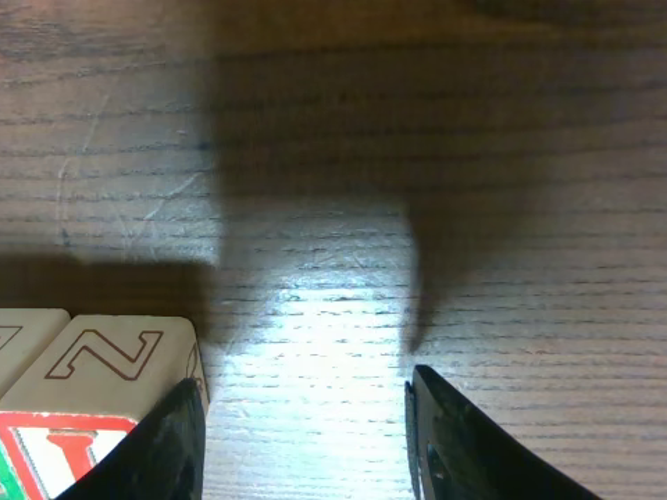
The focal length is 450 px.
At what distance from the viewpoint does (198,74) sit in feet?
0.26

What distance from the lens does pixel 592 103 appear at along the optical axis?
81 millimetres

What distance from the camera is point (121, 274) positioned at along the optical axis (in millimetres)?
97

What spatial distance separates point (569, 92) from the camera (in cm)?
8.0

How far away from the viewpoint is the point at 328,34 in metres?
0.08

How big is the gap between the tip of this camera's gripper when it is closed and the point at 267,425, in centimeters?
2.7

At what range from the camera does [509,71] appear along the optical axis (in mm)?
79

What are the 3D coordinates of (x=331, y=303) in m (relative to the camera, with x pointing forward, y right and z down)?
(0.100, -0.001, 0.012)

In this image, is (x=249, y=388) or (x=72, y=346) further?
(x=249, y=388)

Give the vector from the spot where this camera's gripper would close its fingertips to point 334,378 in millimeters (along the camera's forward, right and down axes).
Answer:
(15, 8, -3)

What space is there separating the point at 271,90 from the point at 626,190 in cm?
6.8

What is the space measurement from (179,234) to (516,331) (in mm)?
76

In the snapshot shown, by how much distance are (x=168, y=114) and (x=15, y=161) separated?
3.5 cm

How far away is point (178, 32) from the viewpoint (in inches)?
2.97

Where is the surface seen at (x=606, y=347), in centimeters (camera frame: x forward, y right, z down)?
(10.4, 6.0, 2.2)

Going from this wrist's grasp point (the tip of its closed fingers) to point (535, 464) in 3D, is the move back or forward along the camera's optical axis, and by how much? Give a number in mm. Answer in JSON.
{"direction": "back", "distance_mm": 34}

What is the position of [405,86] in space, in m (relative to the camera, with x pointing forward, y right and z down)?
(0.080, 0.012, -0.029)

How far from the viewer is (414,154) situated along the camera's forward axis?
0.09 m

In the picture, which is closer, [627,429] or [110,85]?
[110,85]

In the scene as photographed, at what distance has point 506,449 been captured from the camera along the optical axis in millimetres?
64

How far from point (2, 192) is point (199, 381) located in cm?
6.0

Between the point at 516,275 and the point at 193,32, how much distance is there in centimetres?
7.8

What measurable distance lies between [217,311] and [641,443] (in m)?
0.11

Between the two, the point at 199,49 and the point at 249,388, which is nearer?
the point at 199,49

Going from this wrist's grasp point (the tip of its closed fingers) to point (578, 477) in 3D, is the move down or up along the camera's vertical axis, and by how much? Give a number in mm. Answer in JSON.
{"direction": "down", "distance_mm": 25}
